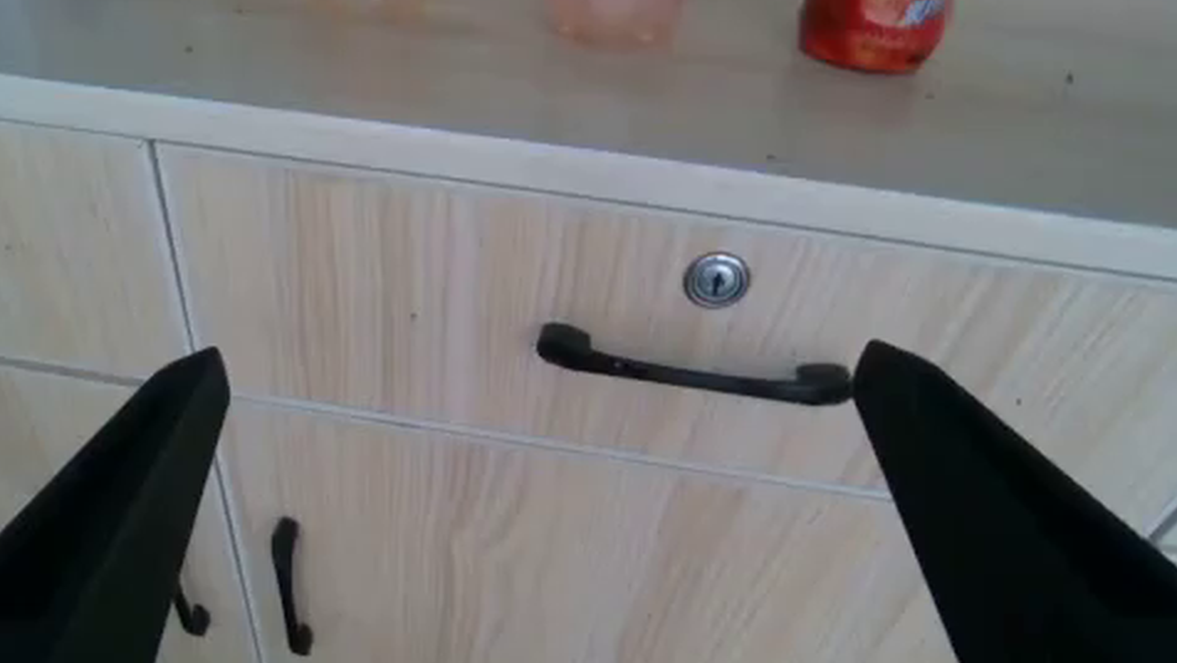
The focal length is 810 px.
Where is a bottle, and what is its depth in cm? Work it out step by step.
Pixel: (876, 6)
Edges: (802, 17), (948, 17)
Size in pixels = 948 - 802 = 146 px
Physical size ≈ 6.2 cm
Distance from the camera = focal length * physical size / size in pixels = 810 * 6.2 / 146 = 34.4 cm
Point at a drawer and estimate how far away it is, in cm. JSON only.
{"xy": [377, 285], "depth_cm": 33.9}
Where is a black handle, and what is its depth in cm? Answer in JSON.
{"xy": [822, 384], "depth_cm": 34.2}
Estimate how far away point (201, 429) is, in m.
0.11
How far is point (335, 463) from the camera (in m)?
0.43
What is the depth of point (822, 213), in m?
0.29
